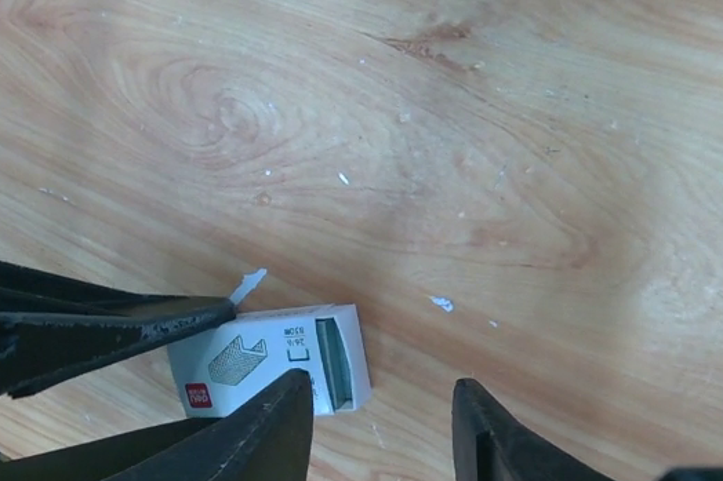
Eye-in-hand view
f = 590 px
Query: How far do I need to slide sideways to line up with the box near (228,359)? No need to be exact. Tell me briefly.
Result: Probably 2 inches to the left.
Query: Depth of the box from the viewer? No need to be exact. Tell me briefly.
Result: The box sits about 7 inches away.
